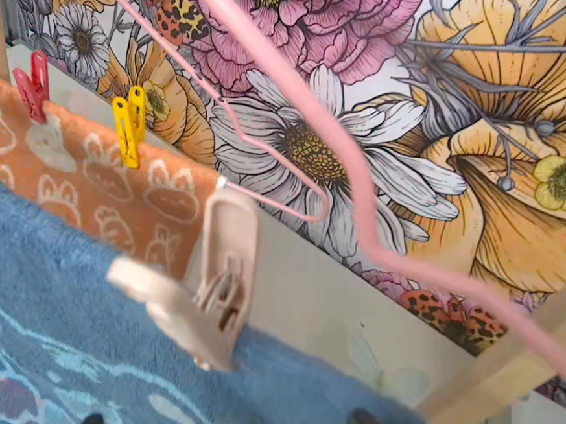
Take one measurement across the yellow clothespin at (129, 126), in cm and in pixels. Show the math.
Actual size ≈ 5.4 cm
Edges: (129, 91), (129, 167)
Apparent size = 167 - 91 = 76 px
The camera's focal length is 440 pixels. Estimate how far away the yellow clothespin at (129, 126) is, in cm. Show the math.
Depth = focal length · actual size / apparent size = 440 · 5.4 / 76 = 31.3 cm
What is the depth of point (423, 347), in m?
0.55
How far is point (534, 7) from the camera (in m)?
0.37
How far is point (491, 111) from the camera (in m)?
0.43
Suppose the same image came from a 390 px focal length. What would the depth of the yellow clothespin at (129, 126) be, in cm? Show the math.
Depth = focal length · actual size / apparent size = 390 · 5.4 / 76 = 27.7 cm
